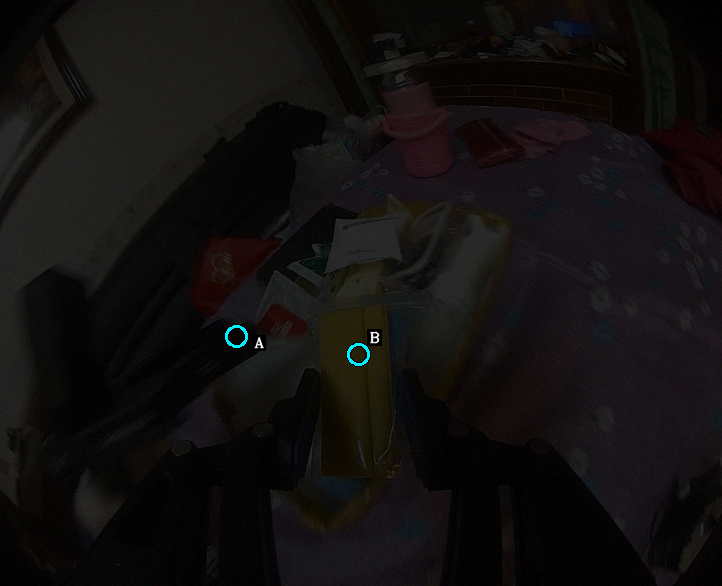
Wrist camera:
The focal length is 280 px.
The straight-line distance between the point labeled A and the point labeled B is 7cm.
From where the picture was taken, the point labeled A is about 14cm away.
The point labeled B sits 12cm from the camera.
